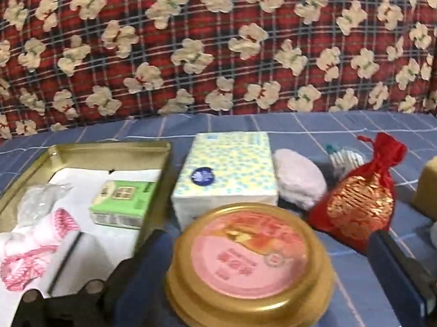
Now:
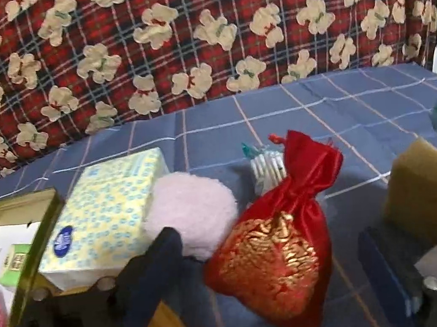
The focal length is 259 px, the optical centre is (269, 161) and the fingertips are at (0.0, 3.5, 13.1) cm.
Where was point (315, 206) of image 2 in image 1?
[389, 174]
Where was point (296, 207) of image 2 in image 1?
[381, 172]
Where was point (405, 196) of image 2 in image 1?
[428, 186]
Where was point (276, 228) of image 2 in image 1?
[371, 181]
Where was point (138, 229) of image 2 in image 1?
[274, 175]
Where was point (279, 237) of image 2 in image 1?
[374, 185]
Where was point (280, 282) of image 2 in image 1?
[372, 211]
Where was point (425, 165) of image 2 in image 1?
out of view
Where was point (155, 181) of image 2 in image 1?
[273, 151]
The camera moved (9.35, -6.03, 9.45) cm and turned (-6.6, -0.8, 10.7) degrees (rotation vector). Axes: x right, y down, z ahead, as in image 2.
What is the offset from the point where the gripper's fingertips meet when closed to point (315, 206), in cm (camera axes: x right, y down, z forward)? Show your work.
Same point in image 1: (389, 174)
Lens distortion: significant, but it mostly cancels in the depth
With the camera's turn undone = (389, 174) rotated by (6.6, 0.8, -10.7) degrees = (392, 121)
Shift in y = 121 - 206 = -85 px
Pixels from centre = 121 - 161 = -40 px
Depth = (focal length * move down - pixels from centre * move ahead) / shift = (259 * (-6.03) - (-40) * 9.45) / (-85) = (-1561.77 - (-378)) / (-85) = -1183.77 / (-85) = 13.9 cm
Right of the camera = (x - centre x) * depth / focal length = (315 - 269) * 13.9 / 259 = 2.5 cm
Down from the camera = (y - centre y) * depth / focal length = (206 - 161) * 13.9 / 259 = 2.4 cm
Offset = (right, down, depth) - fingertips = (2.5, 2.4, 13.9) - (0.0, 3.5, 13.1) = (2.5, -1.1, 0.8) cm
Between the fingers? maybe
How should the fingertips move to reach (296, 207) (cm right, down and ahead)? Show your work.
Same point in image 1: (381, 172)
Lens distortion: too large to triangulate
Depth by eye: about 13.1 cm
Right of the camera = (x - centre x) * depth / focal length = (296 - 269) * 13.1 / 259 = 1.4 cm
Down from the camera = (y - centre y) * depth / focal length = (207 - 161) * 13.1 / 259 = 2.3 cm
Offset = (right, down, depth) - fingertips = (1.4, 2.3, 13.1) - (0.0, 3.5, 13.1) = (1.4, -1.2, 0.0) cm
Between the fingers? maybe
